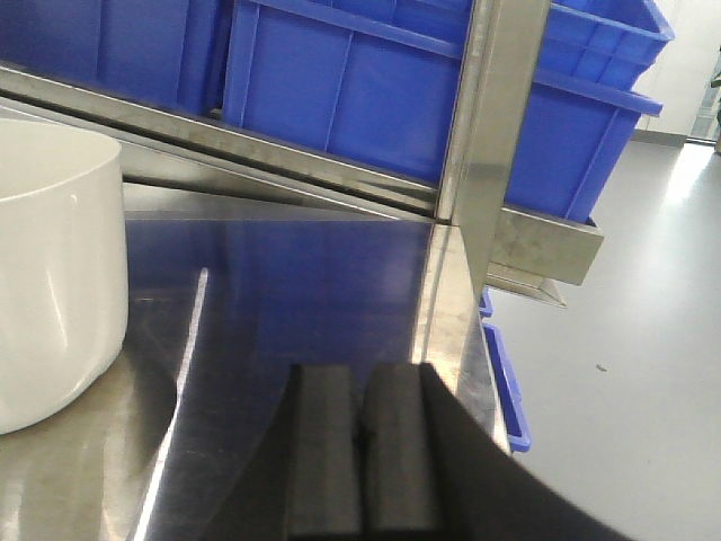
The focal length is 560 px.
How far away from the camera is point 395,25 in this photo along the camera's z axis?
57.5cm

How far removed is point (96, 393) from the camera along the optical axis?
0.283 meters

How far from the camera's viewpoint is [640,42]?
1.729ft

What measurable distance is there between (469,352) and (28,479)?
247mm

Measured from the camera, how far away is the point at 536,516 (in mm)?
66

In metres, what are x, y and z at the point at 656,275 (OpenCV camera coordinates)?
(1.398, 0.109, 2.654)

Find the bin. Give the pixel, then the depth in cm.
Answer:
(51, 271), 23.1 cm

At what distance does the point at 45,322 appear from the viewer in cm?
24.0

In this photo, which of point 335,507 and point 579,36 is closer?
point 335,507

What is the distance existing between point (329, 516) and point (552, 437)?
5.512 feet

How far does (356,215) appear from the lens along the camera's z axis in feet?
1.907

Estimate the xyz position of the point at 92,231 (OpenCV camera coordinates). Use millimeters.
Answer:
(-116, -9, 244)

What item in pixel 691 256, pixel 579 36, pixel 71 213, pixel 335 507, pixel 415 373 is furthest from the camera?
pixel 691 256

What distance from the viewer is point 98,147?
28.9cm

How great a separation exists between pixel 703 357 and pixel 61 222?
227.4cm

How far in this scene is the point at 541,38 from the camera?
50.6 centimetres

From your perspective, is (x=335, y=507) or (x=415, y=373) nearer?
(x=335, y=507)

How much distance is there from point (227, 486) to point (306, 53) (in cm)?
46.8
